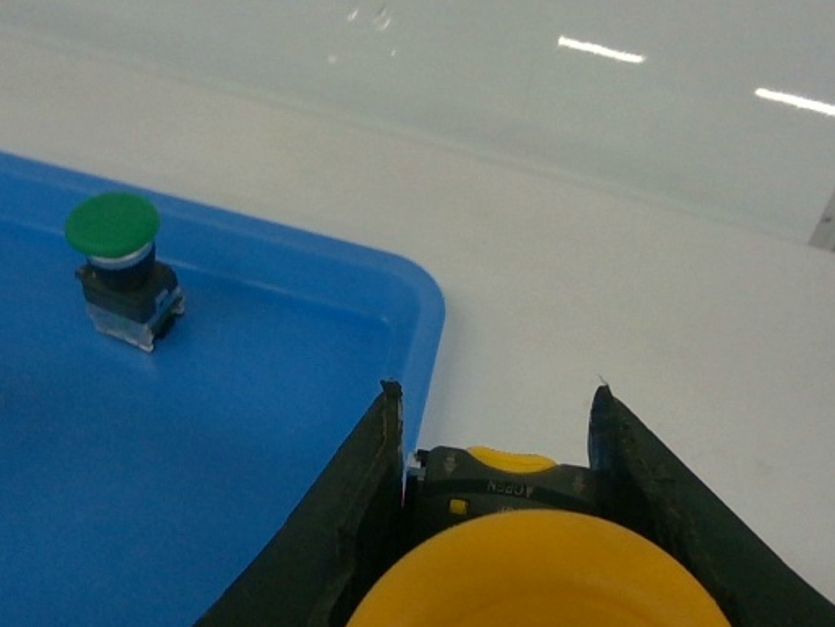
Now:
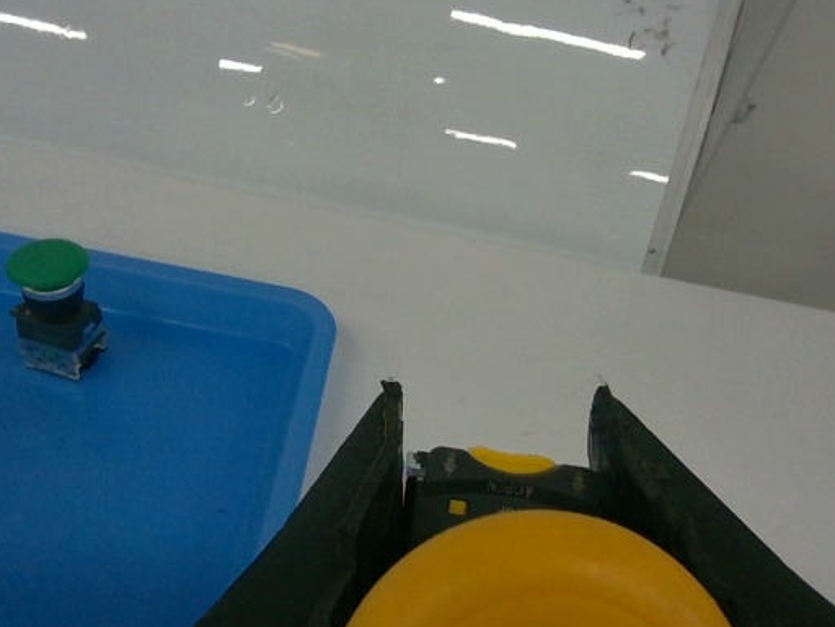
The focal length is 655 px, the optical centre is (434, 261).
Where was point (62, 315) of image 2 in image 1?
[131, 283]
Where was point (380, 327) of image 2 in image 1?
[495, 300]
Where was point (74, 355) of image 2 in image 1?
[145, 326]
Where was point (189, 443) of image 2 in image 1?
[272, 438]
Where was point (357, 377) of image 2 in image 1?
[469, 363]
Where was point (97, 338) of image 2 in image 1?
[172, 305]
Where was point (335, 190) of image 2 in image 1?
[446, 122]
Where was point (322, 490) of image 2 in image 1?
on the gripper
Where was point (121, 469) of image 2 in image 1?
[194, 466]
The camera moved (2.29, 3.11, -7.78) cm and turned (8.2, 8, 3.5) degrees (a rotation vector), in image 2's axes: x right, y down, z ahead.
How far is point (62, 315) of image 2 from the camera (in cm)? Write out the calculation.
Same point in image 1: (131, 283)
Lens distortion: small
Without the rotation = (131, 283) rotated by (-8.2, -8, -3.5) degrees = (10, 407)
Shift in y = 407 - 315 = 92 px
Pixels from centre = 407 - 261 = 146 px
Depth = (focal length · move down - pixels from centre · move ahead) / shift = (655 · 3.11 - 146 · (-7.78)) / 92 = (2037.05 - (-1135.88)) / 92 = 3172.93 / 92 = 34.5 cm
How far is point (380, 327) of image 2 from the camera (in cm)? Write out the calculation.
Same point in image 1: (495, 300)
Lens distortion: small
Without the rotation = (495, 300) rotated by (-8.2, -8, -3.5) degrees = (409, 394)
Shift in y = 394 - 327 = 67 px
Pixels from centre = 394 - 261 = 133 px
Depth = (focal length · move down - pixels from centre · move ahead) / shift = (655 · 3.11 - 133 · (-7.78)) / 67 = (2037.05 - (-1034.74)) / 67 = 3071.79 / 67 = 45.8 cm
